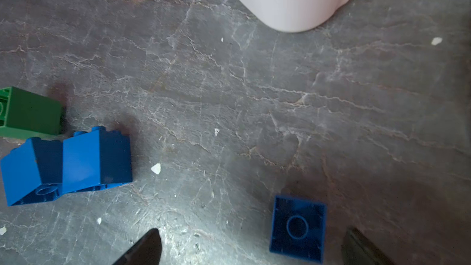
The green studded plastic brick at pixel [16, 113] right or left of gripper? Left
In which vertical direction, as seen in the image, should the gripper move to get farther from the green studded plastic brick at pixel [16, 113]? Down
